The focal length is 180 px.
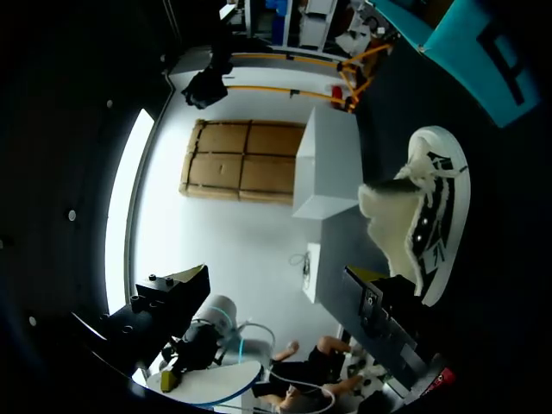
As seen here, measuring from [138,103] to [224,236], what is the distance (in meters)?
2.248

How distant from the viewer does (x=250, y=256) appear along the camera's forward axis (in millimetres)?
1599

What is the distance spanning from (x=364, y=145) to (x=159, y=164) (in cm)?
203.3

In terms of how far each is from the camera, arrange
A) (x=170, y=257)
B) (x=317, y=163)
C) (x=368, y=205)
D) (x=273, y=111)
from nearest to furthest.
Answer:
(x=368, y=205) → (x=317, y=163) → (x=170, y=257) → (x=273, y=111)

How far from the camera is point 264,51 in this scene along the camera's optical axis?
1.553 m

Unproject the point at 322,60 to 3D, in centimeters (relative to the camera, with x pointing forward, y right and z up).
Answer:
(164.1, 53.4, 173.5)

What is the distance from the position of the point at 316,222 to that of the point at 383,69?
4.697 feet

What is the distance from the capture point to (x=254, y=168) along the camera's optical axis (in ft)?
5.205

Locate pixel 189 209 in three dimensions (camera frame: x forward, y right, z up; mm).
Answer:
(1641, -864, -40)

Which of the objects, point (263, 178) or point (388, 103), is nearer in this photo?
point (388, 103)

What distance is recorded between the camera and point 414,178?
0.161 metres

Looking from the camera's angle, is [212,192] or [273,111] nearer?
[212,192]

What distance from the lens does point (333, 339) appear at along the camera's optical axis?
1.161 metres

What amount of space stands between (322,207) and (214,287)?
1.442 m

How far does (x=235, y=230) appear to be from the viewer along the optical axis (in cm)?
162.8

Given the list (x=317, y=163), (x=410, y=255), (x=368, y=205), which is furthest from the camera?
(x=317, y=163)

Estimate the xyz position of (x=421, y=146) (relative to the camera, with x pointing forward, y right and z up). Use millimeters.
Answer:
(157, 168, 69)

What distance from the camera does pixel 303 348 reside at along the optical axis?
1483 mm

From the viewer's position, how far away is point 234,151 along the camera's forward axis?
1622mm

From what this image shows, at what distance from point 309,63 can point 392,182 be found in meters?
2.275

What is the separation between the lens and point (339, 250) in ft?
1.844

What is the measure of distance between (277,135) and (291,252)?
1094mm

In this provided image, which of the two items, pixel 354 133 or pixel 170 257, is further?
pixel 170 257
